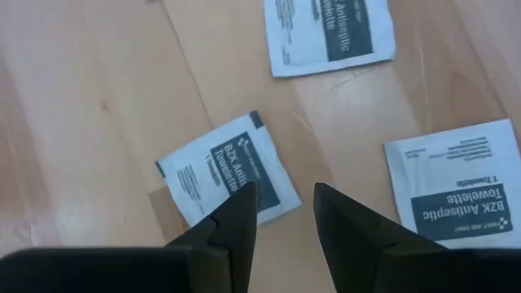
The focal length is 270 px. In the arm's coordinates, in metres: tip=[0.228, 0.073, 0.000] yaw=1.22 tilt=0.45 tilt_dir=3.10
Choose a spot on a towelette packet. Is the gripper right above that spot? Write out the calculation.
Towelette packet: pixel (230, 174)
Going straight down, the gripper lands at: (289, 189)
Error right in the image ≈ -0.028 m
Error up in the image ≈ 0.007 m
Image right, in the arm's axes = (cos(yaw), sin(yaw)) = (cos(1.22), sin(1.22)) = (0.344, 0.939)
Image up, in the arm's axes = (-sin(yaw), cos(yaw)) = (-0.939, 0.344)
Move = error right × image right + error up × image up = -0.028 × (0.344, 0.939) + 0.007 × (-0.939, 0.344) = (-0.016, -0.024) m
Target = tip + move = (0.228, 0.073) + (-0.016, -0.024) = (0.212, 0.049) m
Distance to move = √((-0.016)² + (-0.024)²) = 0.029 m
Lined up (within 0.02 m)? 0.029 ≥ 0.02, so no
